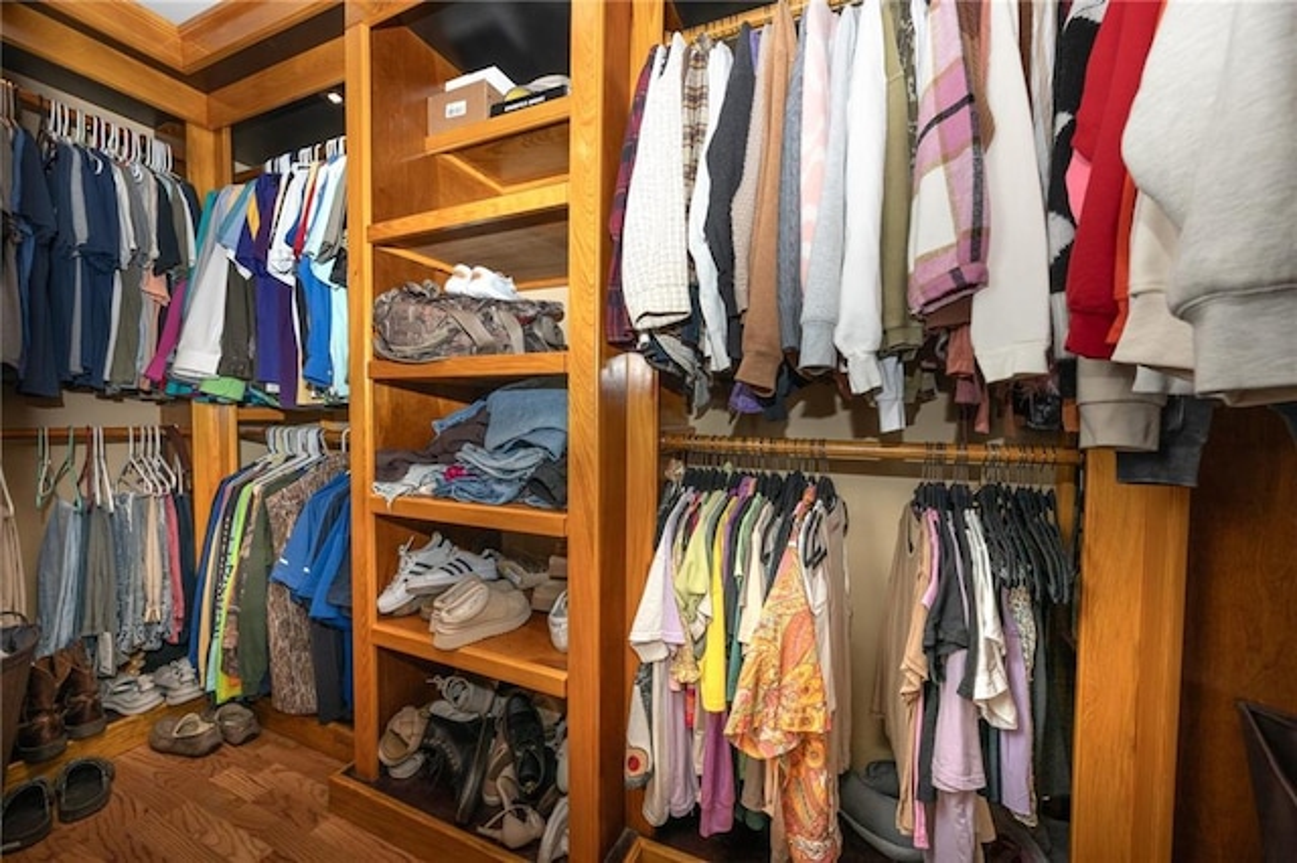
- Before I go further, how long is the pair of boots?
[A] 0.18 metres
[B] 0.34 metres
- B
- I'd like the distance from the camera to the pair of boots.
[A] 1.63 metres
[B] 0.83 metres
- A
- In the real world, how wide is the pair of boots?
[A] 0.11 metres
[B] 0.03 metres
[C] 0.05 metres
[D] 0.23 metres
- D
